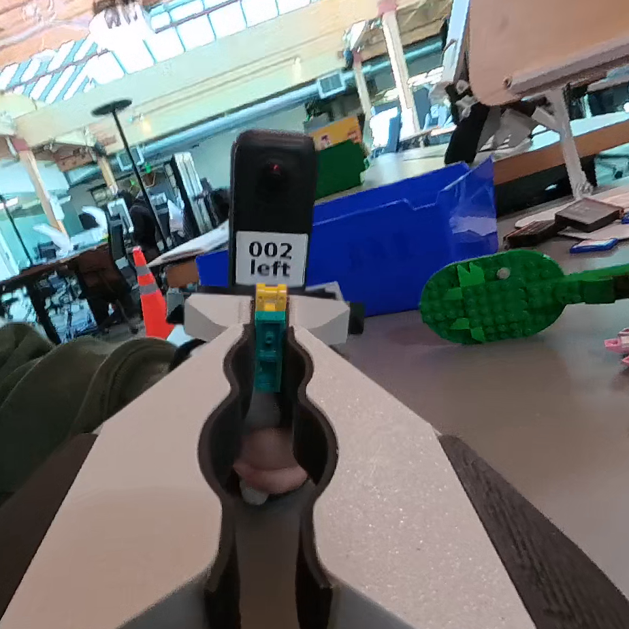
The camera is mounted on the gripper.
Input: What's the depth of pixel (461, 55) in this frame? Round it.
Output: 101 centimetres
Input: Find out if pixel (143, 406) is farther than 4 centimetres from the camera
True or false?
Output: true
Input: Can you tell if pixel (301, 523) is closer to the camera than pixel (42, 441)? True or false?
Output: true
